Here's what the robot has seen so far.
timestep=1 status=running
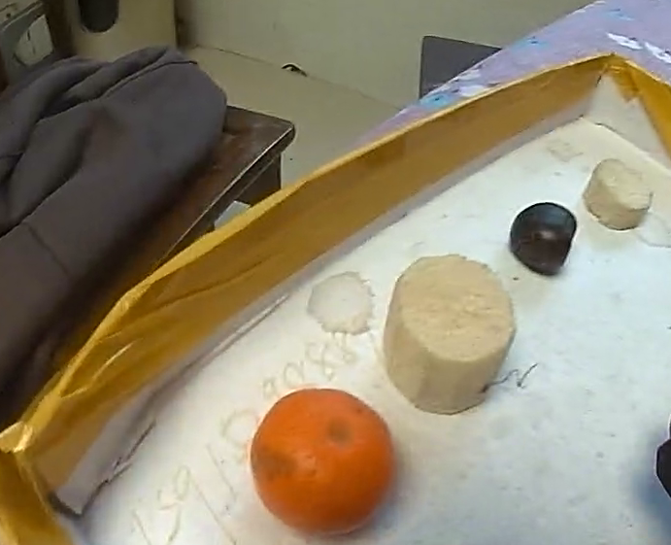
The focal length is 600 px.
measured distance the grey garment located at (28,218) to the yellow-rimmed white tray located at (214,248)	465 millimetres
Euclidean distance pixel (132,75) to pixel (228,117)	143 millimetres
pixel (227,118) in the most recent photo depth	761 millimetres
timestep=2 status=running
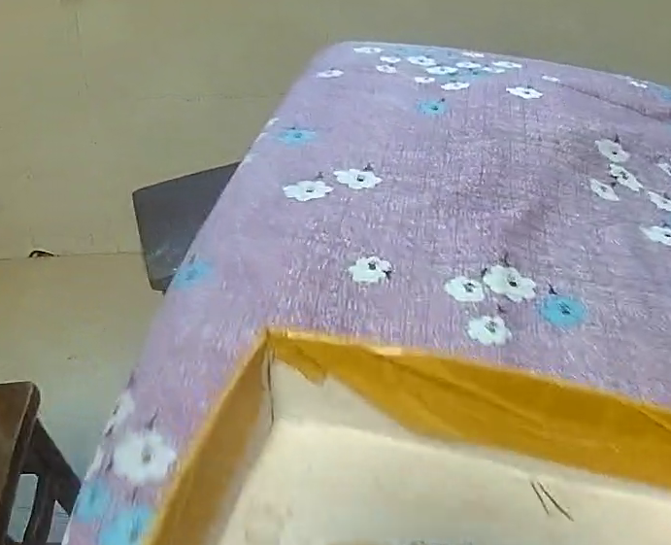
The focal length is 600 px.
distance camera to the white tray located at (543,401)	181 millimetres
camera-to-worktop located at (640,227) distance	329 millimetres
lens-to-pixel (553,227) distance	323 millimetres
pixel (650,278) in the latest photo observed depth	292 millimetres
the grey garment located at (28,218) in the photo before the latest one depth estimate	526 millimetres
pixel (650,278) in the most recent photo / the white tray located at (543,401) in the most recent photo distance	156 millimetres
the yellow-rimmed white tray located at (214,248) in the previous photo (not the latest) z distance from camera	150 millimetres
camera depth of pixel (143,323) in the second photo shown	1384 millimetres
